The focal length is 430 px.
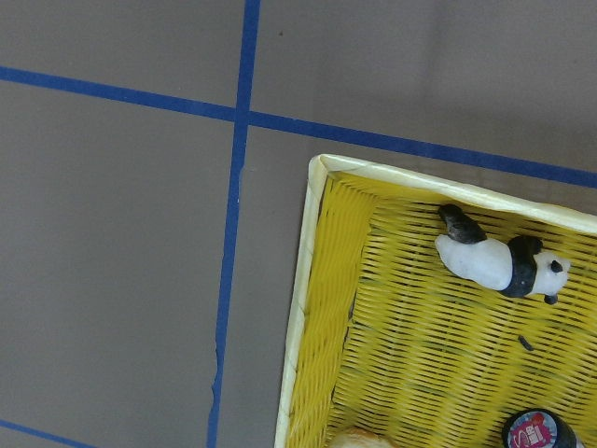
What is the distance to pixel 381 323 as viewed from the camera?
1.108 feet

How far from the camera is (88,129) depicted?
12.87 inches

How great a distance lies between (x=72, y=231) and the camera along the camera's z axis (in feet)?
1.198

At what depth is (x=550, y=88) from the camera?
10.22 inches

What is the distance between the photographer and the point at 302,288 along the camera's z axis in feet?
0.886

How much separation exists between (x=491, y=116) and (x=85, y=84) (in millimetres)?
283

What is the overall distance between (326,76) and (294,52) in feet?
0.085

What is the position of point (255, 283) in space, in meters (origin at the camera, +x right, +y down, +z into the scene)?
(-0.036, 0.050, 0.352)

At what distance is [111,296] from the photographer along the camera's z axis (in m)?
0.385

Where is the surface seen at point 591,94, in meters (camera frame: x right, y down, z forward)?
(0.176, -0.077, 0.257)

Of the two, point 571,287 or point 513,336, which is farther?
point 513,336

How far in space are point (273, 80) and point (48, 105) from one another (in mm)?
177

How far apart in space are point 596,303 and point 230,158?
0.277m

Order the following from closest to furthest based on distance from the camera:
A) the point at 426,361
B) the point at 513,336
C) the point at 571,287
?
the point at 571,287 < the point at 513,336 < the point at 426,361

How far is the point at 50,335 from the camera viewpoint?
16.41 inches

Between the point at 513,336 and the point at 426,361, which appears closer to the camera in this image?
the point at 513,336

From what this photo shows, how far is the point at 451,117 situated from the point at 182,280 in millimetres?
245

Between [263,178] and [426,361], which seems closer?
[263,178]

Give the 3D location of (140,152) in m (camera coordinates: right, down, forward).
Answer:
(-0.120, -0.053, 0.326)

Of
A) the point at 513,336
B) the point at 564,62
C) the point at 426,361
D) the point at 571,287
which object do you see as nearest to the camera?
the point at 564,62

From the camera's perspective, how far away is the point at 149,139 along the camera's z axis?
32.1 centimetres

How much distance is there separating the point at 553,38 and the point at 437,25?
0.067 m

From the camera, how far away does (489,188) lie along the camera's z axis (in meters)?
0.288
